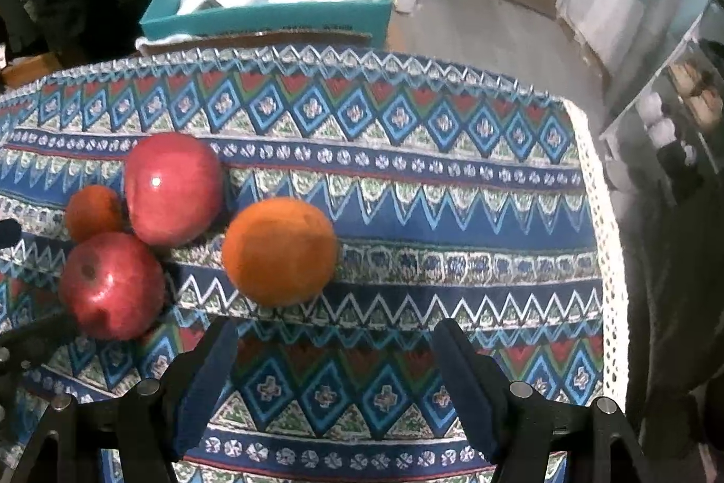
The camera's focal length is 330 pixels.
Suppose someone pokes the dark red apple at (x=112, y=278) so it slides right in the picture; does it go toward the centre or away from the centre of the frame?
Toward the centre
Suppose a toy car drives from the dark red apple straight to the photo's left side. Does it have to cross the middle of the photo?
No
